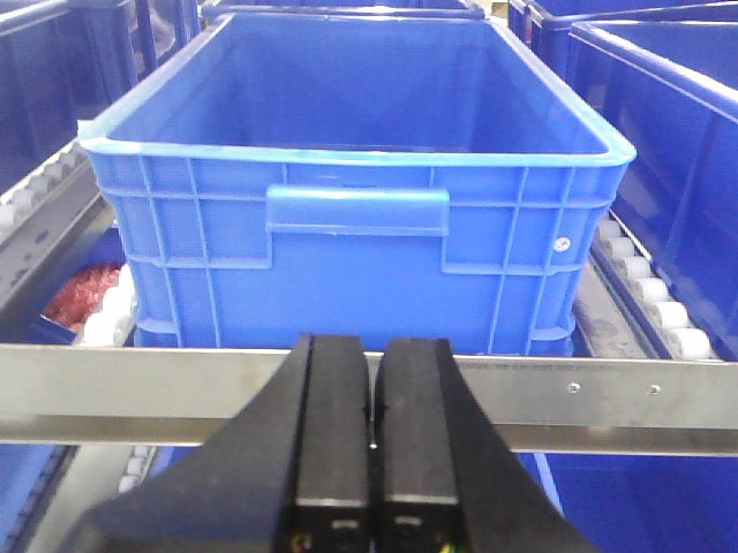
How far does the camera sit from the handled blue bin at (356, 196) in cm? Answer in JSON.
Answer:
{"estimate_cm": 31.9}
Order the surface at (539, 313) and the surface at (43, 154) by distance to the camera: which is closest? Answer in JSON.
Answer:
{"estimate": "surface at (539, 313)"}
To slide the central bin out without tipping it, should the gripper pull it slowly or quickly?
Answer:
Slowly
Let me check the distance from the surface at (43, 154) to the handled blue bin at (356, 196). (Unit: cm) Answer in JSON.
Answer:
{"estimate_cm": 50.4}
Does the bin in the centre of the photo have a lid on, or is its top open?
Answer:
Its top is open
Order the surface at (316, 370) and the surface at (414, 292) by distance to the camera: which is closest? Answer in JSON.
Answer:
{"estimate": "surface at (316, 370)"}
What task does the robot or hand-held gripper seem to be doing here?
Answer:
Reaching toward a storage rack
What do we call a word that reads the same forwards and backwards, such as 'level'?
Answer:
It is called a palindrome.
